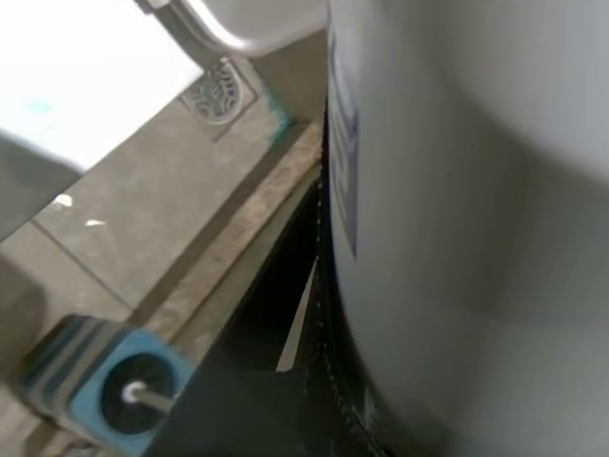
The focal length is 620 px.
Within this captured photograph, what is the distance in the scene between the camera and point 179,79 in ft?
1.27

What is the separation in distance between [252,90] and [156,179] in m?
0.20

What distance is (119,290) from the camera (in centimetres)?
80.6

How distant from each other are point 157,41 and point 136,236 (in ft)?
1.57

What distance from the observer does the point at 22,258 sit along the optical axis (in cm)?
73.6

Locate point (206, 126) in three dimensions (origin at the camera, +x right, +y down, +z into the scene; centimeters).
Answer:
(-12.8, -13.9, 88.4)

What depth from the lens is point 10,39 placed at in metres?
0.33

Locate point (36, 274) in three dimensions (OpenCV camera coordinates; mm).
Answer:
(-287, 51, 745)

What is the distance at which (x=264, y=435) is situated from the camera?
0.244 feet

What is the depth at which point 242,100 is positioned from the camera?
0.92 metres

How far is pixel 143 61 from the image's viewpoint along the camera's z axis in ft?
1.22

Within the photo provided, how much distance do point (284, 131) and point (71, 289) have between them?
368 millimetres

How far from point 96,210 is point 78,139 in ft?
1.49

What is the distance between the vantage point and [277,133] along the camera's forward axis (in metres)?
0.96

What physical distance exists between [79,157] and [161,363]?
13.28 inches

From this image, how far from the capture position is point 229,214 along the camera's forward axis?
2.880 feet

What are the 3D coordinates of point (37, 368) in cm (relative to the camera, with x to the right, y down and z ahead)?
(-26.8, 14.4, 69.6)
